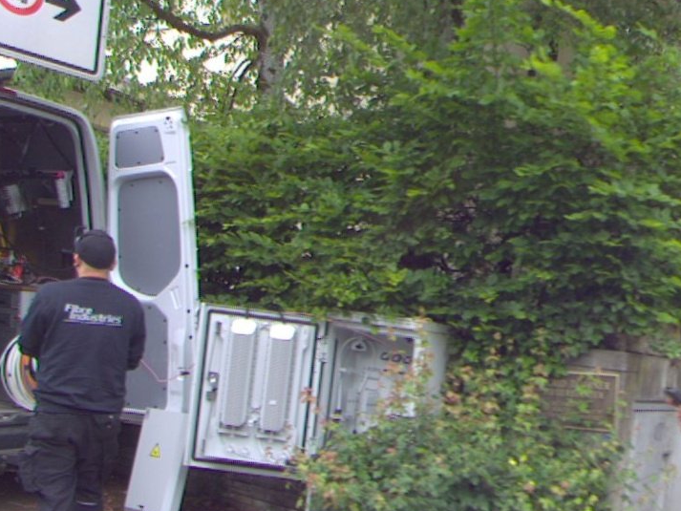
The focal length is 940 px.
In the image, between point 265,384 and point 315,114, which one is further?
point 315,114

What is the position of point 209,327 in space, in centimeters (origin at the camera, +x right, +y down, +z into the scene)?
(-76, 42, 581)

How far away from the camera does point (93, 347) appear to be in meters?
4.54

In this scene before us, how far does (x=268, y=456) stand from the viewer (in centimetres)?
564

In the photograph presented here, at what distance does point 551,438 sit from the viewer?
194 inches

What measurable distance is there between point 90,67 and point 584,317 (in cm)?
333

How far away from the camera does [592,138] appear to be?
4.85 meters

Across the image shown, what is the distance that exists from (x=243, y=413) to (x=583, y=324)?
205 centimetres

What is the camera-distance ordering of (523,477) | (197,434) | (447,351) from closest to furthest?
1. (523,477)
2. (447,351)
3. (197,434)

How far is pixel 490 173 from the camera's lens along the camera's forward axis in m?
5.11

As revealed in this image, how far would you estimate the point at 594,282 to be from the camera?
4980 mm

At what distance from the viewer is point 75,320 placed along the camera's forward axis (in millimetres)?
4504

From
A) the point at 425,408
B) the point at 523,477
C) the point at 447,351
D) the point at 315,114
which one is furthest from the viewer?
the point at 315,114

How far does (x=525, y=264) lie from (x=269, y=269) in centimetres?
186

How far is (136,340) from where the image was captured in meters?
4.69

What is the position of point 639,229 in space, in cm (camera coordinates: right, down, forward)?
(153, -14, 471)

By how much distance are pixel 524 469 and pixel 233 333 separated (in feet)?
6.74

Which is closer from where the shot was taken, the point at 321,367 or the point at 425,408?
the point at 425,408

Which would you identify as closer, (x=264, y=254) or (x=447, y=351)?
(x=447, y=351)

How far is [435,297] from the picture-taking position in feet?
17.6

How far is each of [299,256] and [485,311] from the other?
4.19ft

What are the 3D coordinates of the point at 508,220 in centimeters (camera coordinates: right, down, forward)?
(93, -20, 521)

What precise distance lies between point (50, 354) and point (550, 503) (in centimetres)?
239
